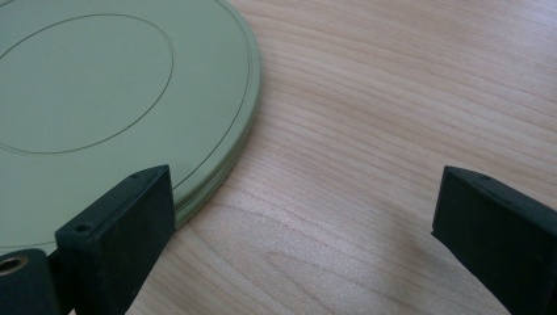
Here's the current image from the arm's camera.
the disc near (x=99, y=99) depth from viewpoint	0.103 m
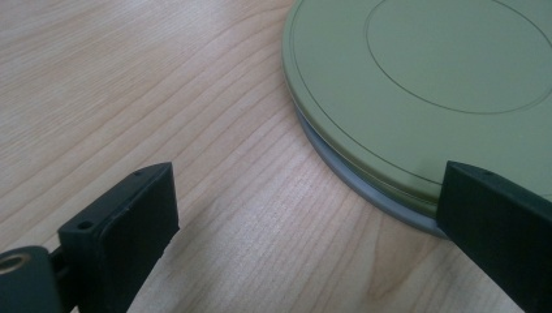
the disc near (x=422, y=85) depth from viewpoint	0.109 m
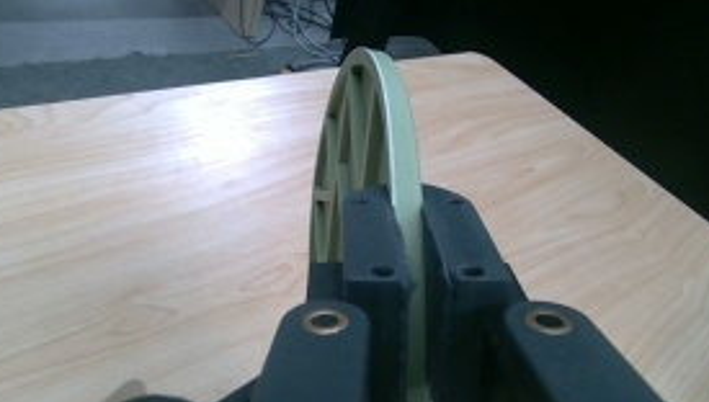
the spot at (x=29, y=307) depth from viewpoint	0.264 m
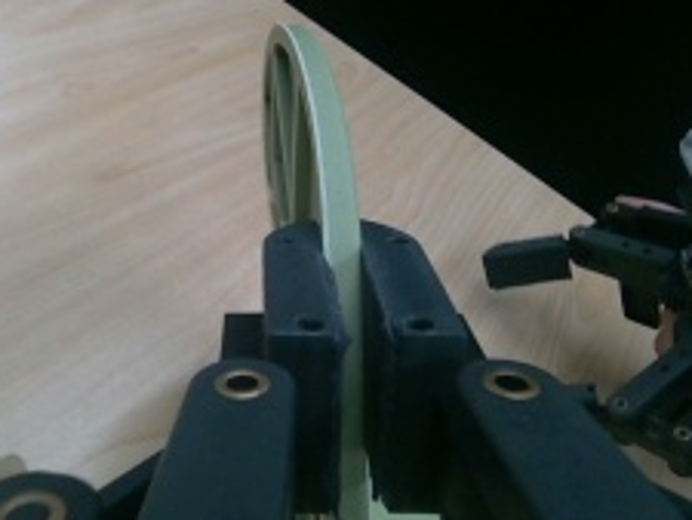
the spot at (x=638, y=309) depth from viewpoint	0.333 m
